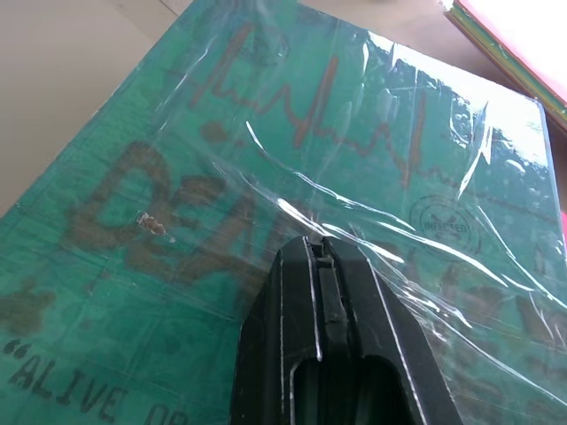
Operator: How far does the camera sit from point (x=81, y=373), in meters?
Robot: 0.080 m
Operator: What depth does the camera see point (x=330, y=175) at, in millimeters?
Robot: 122 mm
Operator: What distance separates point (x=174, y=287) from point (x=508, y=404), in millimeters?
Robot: 97 mm
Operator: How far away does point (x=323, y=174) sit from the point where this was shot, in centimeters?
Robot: 12.1 cm
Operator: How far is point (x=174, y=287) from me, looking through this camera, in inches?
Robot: 3.7 in
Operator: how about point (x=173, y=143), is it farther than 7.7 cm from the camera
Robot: yes
